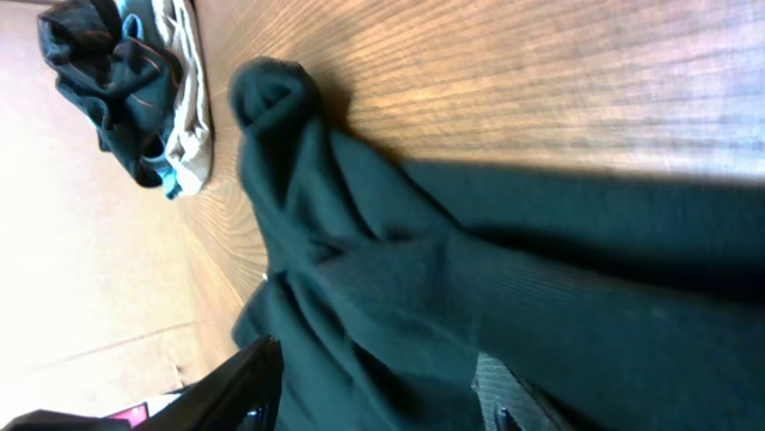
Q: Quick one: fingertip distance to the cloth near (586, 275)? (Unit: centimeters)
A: about 5 centimeters
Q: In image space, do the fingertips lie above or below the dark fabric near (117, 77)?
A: below
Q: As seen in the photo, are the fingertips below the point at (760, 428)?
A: no
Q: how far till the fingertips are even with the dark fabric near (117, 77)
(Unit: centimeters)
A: about 35 centimeters
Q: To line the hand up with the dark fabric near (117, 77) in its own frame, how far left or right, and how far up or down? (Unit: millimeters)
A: left 273 millimeters / up 35 millimeters
